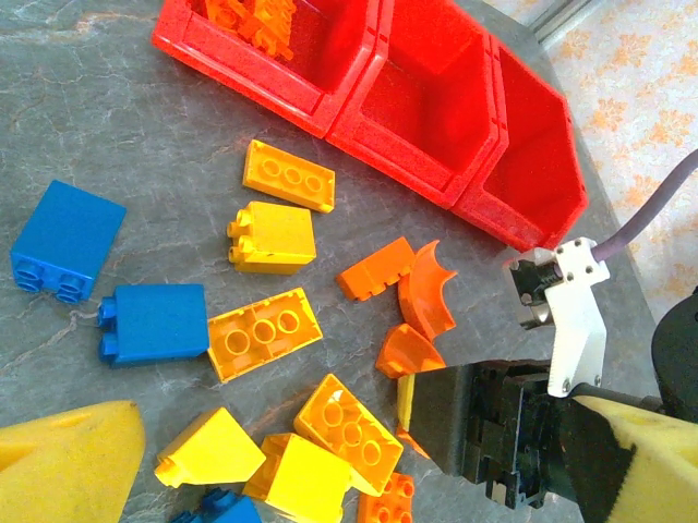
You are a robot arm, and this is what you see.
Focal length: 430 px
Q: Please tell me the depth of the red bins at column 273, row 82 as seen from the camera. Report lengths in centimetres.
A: 27.6
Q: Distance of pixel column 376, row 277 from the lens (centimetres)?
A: 27.5
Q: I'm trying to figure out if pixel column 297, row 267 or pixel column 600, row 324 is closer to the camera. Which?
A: pixel column 600, row 324
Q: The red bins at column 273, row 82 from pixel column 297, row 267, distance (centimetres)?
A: 12.1
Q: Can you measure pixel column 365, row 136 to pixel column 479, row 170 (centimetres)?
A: 9.9
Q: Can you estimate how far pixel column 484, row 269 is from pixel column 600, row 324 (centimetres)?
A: 17.7
